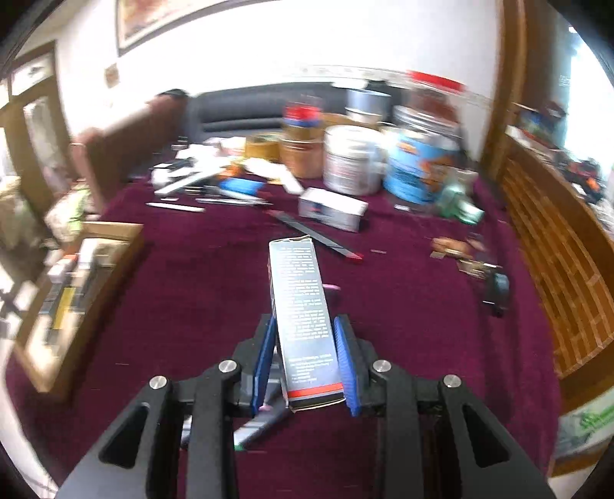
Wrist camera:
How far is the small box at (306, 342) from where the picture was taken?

10.6 centimetres

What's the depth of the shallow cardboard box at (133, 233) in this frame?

29.3 centimetres

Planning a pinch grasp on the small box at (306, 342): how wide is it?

2.6 centimetres

